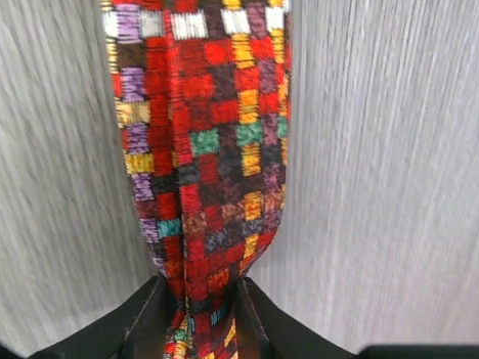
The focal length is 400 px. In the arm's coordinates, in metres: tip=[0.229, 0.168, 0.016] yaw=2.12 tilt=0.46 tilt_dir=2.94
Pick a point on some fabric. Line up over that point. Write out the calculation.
Fabric: at (200, 57)
Where the gripper would land: (197, 284)
Gap right in the picture ≈ -0.001 m
Gap up in the picture ≈ 0.079 m
Picture right, in the arm's axes = (cos(yaw), sin(yaw)) = (cos(2.12), sin(2.12)) = (-0.522, 0.853)
Picture up, in the arm's axes = (-sin(yaw), cos(yaw)) = (-0.853, -0.522)
Move = gap right * picture right + gap up * picture up = -0.001 * (-0.522, 0.853) + 0.079 * (-0.853, -0.522) = (-0.067, -0.042) m
Goal = tip + move = (0.229, 0.168) + (-0.067, -0.042) = (0.162, 0.126) m
Length of the move = sqrt((-0.067)^2 + (-0.042)^2) = 0.079 m
Lined up before moving (within 0.02 m)? 0.079 >= 0.02, so no
